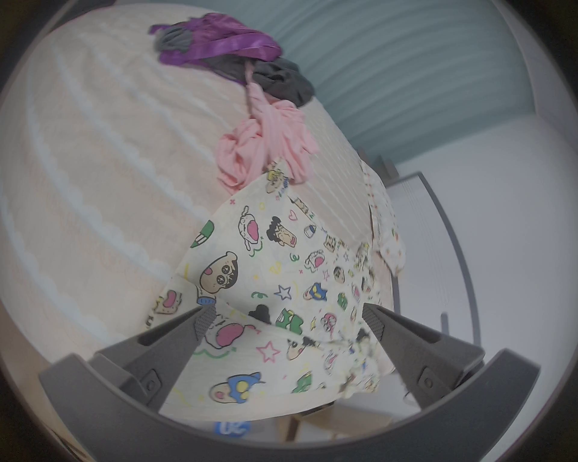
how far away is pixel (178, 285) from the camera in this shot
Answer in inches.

5 in.

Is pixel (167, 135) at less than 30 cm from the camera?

Yes.

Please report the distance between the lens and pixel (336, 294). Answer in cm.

31 cm.

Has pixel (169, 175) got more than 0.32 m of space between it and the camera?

No.

